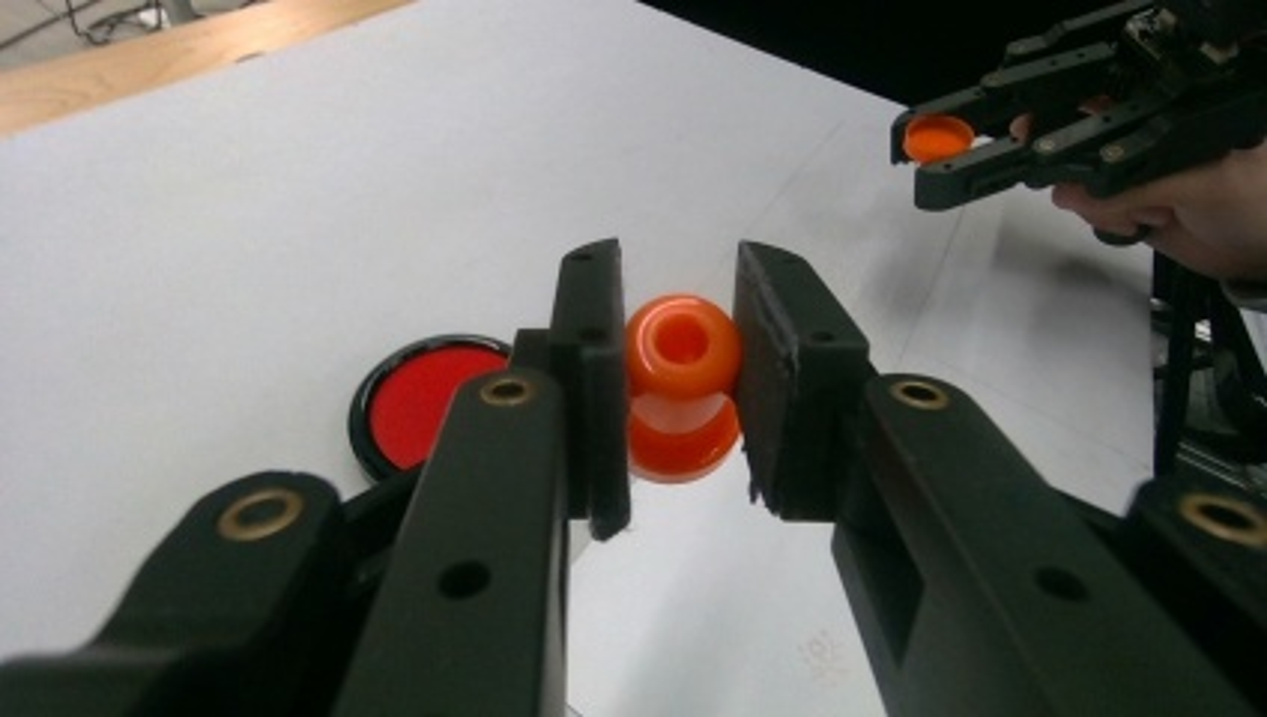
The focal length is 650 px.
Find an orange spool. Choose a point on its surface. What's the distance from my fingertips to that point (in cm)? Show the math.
Where the fingertips would meet: at (662, 330), depth: about 10.8 cm
Orange spool: at (679, 333), depth: about 10.4 cm
Forward = object depth - fingertip depth = 10.4 - 10.8 = -0.4 cm
Right of the fingertips: about 0.3 cm
Down from the fingertips: about 0.1 cm
Total distance = sqrt(forward^2 + right^2 + down^2) = sqrt((-0.4)^2 + 0.3^2 + 0.1^2) = 0.5 cm
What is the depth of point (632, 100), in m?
0.41
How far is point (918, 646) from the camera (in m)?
0.06
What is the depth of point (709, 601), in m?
0.20
